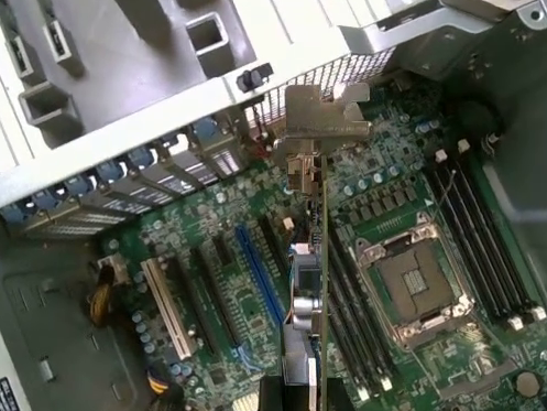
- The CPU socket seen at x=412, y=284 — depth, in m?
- 0.358 m.
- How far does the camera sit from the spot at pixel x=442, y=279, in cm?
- 35.7 cm.
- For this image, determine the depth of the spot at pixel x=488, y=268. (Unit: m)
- 0.357 m.
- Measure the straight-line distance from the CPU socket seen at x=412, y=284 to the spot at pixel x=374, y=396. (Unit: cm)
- 9.6 cm.
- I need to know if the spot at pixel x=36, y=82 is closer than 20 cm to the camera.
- Nope.
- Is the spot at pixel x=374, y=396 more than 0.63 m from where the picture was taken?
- Nope.
